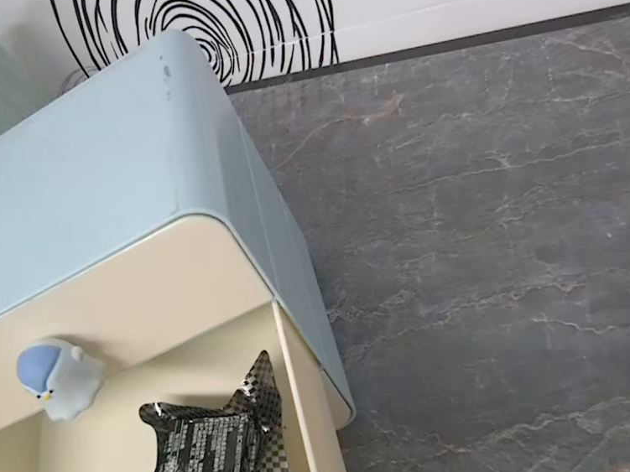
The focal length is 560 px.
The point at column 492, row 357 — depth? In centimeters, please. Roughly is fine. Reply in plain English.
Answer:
The point at column 492, row 357 sits about 29 centimetres away.
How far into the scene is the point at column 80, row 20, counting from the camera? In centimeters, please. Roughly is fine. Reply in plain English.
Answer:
61 centimetres.
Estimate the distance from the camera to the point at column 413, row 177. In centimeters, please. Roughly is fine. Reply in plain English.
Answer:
Its depth is about 39 centimetres.
